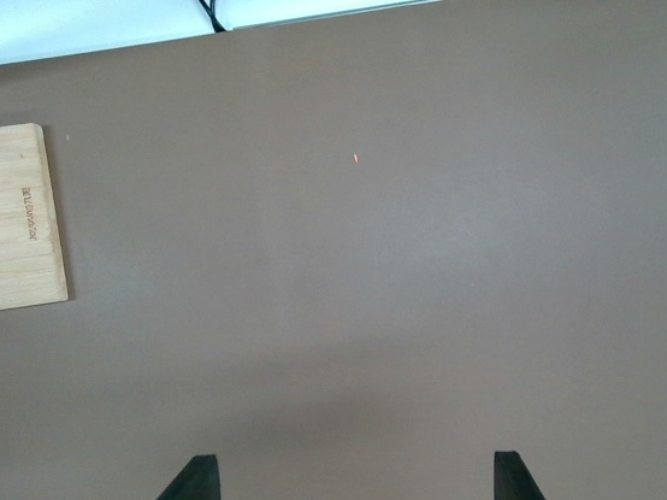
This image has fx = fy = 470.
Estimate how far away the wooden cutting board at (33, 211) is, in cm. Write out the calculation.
True size: about 23.8 cm
Opposite edges: (33, 124), (33, 304)
Size in the image = 304 - 124 = 180 px
Distance from the camera = focal length * true size / size in the image = 470 * 23.8 / 180 = 62.1 cm
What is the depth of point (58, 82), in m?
0.621
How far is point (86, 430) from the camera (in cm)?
63.2
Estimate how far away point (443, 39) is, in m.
0.616
